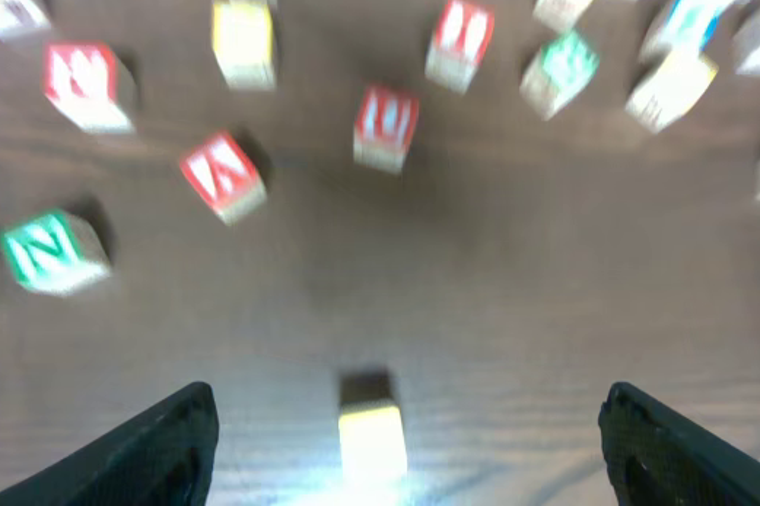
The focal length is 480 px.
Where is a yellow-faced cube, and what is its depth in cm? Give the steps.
Pixel: (244, 31)
Opposite edges: (213, 44), (273, 44)
Size in pixels = 273 - 213 = 60 px
Real size: about 3.1 cm
Depth = focal length * real size / size in pixels = 480 * 3.1 / 60 = 24.8 cm
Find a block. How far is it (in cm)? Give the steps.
Pixel: (461, 40)
Opposite edges: (433, 34), (483, 55)
Size in pixels = sqrt((483 - 433)^2 + (55 - 34)^2) = 54 px
Real size: about 3.1 cm
Depth = focal length * real size / size in pixels = 480 * 3.1 / 54 = 27.6 cm
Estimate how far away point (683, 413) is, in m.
0.283
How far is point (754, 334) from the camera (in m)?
0.299
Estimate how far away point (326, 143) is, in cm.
28.5
